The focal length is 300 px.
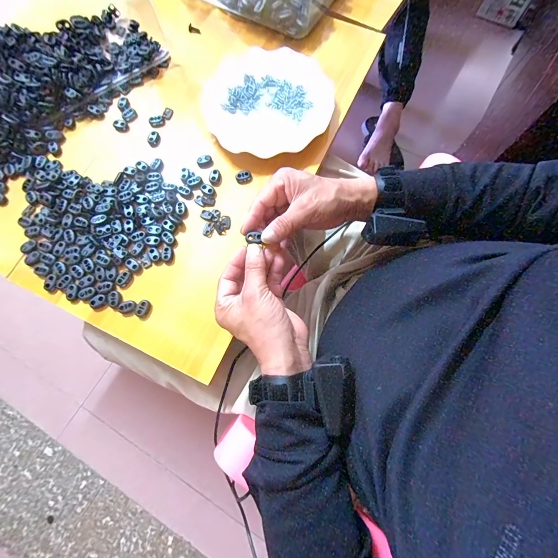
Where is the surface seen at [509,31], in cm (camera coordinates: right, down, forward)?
(92.8, -99.5, 118.8)

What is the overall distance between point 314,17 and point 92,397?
101.3 centimetres

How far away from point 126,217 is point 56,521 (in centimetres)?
85.8

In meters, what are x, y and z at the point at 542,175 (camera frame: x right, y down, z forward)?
(0.287, -0.112, 0.322)

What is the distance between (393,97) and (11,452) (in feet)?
4.917

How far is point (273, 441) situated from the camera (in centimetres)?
27.3

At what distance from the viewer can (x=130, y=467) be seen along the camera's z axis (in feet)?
2.505

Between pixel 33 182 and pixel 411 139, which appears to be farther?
pixel 411 139

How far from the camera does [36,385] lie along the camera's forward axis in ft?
2.742

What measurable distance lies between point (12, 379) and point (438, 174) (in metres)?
1.145

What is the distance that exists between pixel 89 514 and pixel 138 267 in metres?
0.772

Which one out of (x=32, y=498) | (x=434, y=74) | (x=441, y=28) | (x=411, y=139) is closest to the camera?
(x=32, y=498)

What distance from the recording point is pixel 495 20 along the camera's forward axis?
46.57 inches

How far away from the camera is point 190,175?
0.409 m

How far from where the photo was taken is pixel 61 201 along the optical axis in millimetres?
402

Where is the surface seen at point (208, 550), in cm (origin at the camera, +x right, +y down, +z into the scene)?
(-17.2, 66.2, 72.1)

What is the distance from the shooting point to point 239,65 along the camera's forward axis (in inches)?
17.97

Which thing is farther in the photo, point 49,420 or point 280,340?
point 49,420

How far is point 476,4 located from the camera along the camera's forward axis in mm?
1146

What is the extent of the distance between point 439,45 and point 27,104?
1499 millimetres

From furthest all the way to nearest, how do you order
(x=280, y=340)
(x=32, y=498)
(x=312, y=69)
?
(x=32, y=498)
(x=312, y=69)
(x=280, y=340)

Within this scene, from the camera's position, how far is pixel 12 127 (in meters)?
0.413

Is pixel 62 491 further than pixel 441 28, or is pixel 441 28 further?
pixel 441 28
